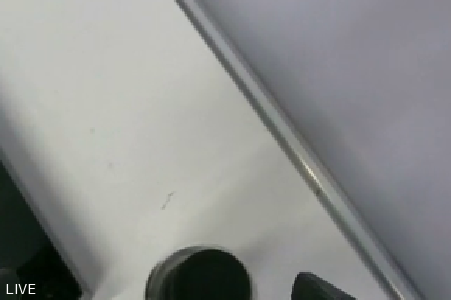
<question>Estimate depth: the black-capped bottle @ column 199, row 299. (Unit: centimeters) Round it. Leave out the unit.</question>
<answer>18</answer>
